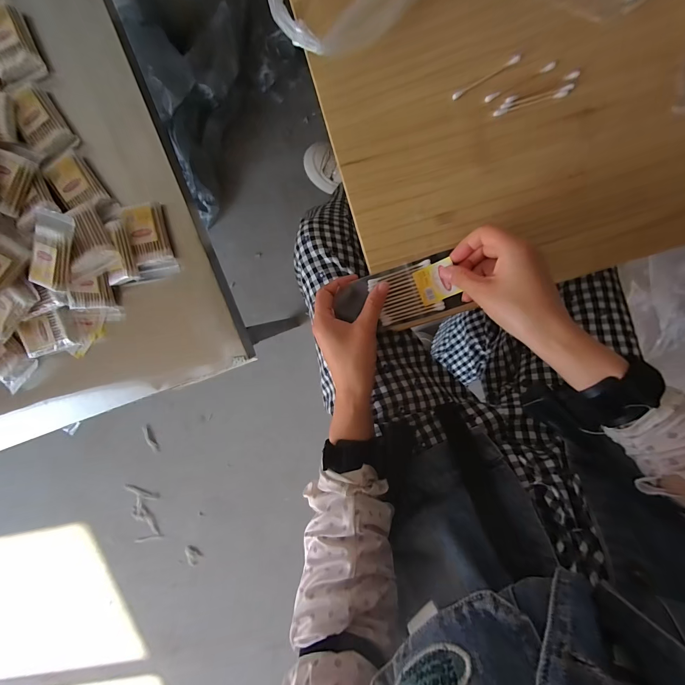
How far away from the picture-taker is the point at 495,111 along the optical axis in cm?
32.1

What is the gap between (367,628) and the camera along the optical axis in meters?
0.27

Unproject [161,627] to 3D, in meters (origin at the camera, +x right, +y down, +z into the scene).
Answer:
(-0.585, 0.921, 1.016)

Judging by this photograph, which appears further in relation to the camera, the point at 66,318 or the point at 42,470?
the point at 42,470

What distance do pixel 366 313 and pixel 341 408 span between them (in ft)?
0.34

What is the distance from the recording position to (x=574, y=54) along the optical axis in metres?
0.31

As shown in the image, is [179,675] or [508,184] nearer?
[508,184]

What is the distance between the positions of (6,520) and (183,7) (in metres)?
1.76

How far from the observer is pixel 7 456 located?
1007 millimetres

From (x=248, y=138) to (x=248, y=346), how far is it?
66.6cm

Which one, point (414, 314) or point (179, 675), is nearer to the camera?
point (414, 314)

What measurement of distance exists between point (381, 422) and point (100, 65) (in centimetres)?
55.5

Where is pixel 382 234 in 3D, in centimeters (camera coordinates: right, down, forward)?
(4.4, -11.7, 34.3)

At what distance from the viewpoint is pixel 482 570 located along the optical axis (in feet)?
0.85

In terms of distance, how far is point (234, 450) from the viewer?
0.98 metres

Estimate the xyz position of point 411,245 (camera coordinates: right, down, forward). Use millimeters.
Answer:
(74, -106, 341)

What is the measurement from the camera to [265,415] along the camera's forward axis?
999 mm

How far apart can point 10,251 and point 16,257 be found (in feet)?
0.04

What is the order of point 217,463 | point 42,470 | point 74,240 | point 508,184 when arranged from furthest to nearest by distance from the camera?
1. point 42,470
2. point 217,463
3. point 74,240
4. point 508,184

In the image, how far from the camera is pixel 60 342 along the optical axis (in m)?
0.42

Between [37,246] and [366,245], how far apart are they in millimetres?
395

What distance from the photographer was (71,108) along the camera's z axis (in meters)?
0.40

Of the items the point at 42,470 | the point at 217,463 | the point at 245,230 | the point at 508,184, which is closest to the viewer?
the point at 508,184
